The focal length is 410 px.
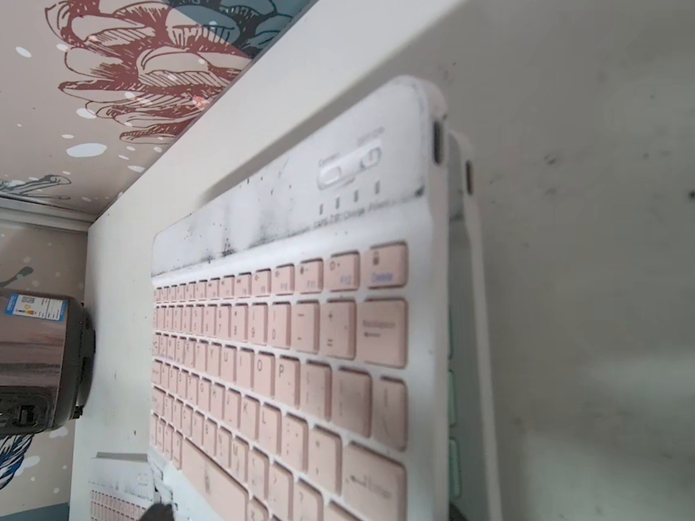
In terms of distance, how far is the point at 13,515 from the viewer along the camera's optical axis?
22.48 inches

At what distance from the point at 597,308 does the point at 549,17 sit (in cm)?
8.2

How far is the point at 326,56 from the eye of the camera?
213 millimetres

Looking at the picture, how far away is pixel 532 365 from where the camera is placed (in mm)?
124

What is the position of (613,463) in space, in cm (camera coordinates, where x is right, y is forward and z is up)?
(6.6, 10.8, -4.8)

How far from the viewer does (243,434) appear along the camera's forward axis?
0.460ft

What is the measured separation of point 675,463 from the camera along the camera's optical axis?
0.101m

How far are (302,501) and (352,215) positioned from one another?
0.235 ft

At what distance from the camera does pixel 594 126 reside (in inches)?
4.83

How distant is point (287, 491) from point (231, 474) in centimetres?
4.7

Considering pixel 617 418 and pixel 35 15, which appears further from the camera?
pixel 35 15

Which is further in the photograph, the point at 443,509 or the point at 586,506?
the point at 586,506

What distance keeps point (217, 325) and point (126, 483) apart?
32.0 cm

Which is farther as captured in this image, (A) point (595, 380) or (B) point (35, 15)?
(B) point (35, 15)

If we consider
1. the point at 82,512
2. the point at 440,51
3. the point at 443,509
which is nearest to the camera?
the point at 443,509

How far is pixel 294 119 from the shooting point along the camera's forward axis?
229mm

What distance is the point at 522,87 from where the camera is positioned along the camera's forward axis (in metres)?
0.139

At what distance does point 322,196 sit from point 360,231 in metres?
0.022

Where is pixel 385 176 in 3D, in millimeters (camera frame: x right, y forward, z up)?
(8, 96, 17)

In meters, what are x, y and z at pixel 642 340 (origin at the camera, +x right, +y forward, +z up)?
(0.071, 0.108, -0.019)

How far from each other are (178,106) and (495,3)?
0.312 metres

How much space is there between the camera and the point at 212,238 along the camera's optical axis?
7.33 inches

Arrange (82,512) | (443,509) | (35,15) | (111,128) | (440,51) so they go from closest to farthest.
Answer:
1. (443,509)
2. (440,51)
3. (35,15)
4. (111,128)
5. (82,512)
